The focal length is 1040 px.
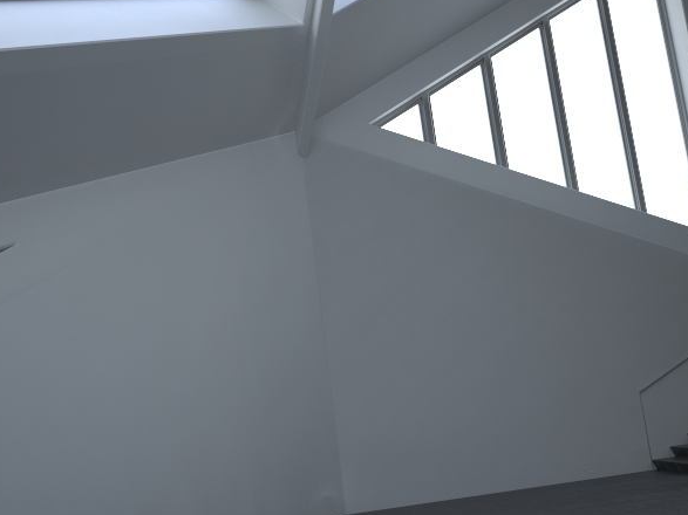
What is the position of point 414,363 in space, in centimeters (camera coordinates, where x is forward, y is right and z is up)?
(1641, 110, -166)

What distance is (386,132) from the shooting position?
1705 centimetres

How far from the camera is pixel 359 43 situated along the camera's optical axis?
1611 centimetres

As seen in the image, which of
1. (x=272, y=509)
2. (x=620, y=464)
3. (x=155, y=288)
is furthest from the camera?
(x=620, y=464)

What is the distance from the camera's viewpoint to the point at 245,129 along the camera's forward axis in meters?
15.1

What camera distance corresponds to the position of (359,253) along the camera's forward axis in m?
16.5

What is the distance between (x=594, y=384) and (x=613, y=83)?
5.68 metres

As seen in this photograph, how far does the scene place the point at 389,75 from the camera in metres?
17.3

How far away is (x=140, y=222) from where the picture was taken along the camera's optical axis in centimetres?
1294

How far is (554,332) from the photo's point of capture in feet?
56.4

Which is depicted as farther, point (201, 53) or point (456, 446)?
point (456, 446)

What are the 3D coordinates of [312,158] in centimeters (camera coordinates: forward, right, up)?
(1660, -51, 159)

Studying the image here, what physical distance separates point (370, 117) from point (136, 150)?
5.12 m

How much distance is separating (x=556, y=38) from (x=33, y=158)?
1098 centimetres

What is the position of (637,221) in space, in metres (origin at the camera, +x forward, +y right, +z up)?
(18.03, 5.05, 0.62)

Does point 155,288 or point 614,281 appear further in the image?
point 614,281

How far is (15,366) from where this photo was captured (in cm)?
1083

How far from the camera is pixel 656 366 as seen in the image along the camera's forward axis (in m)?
17.6

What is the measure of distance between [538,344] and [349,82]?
5.26 meters

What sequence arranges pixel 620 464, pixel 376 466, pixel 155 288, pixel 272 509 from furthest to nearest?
pixel 620 464
pixel 376 466
pixel 272 509
pixel 155 288

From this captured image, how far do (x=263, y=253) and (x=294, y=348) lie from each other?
1486 mm

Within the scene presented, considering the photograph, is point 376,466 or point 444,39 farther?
point 444,39

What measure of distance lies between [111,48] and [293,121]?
5156 mm
